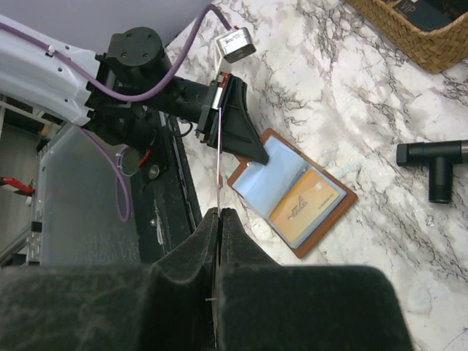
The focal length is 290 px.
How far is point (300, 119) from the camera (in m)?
0.417
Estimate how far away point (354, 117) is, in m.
0.371
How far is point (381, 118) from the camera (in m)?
0.351
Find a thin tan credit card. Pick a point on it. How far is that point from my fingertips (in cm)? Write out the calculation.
Where the fingertips would meet: at (225, 215), depth ≈ 14.9 cm
Thin tan credit card: at (311, 197), depth ≈ 36.1 cm
Forward = object depth - fingertip depth = 36.1 - 14.9 = 21.2 cm
Right of the fingertips ≈ 10.0 cm
Down from the fingertips ≈ 0.5 cm
Distance = √(forward² + right² + down²) = √(21.2² + 10.0² + 0.5²) = 23.4 cm
